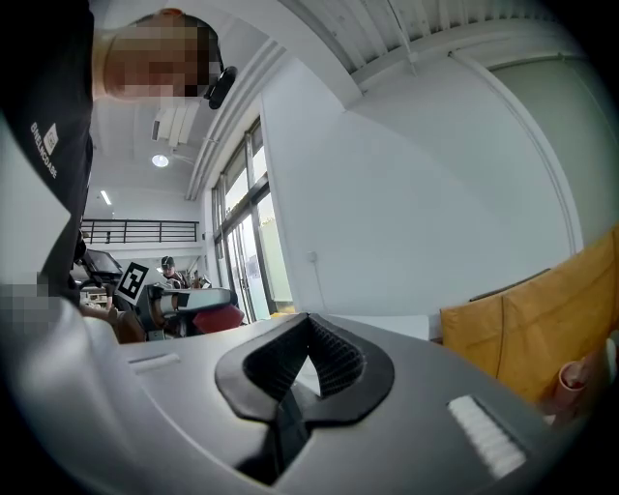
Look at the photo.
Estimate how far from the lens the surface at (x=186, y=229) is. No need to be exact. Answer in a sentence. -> Seen from the camera, the surface at (x=186, y=229) lies at a depth of 13 feet.
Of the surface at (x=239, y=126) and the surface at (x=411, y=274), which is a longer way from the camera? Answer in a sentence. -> From the camera's viewpoint, the farther of the surface at (x=239, y=126) and the surface at (x=411, y=274) is the surface at (x=239, y=126).
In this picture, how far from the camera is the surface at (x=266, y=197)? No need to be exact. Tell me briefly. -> The depth of the surface at (x=266, y=197) is 7 feet.
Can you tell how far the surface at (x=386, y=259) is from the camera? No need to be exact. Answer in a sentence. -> In camera coordinates, the surface at (x=386, y=259) has a depth of 3 feet.
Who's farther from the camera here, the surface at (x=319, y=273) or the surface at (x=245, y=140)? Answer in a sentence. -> Of the pair the surface at (x=319, y=273) and the surface at (x=245, y=140), the one farther out is the surface at (x=245, y=140).
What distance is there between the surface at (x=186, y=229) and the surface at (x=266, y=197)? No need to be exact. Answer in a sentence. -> The distance separating the surface at (x=186, y=229) and the surface at (x=266, y=197) is roughly 13 feet.
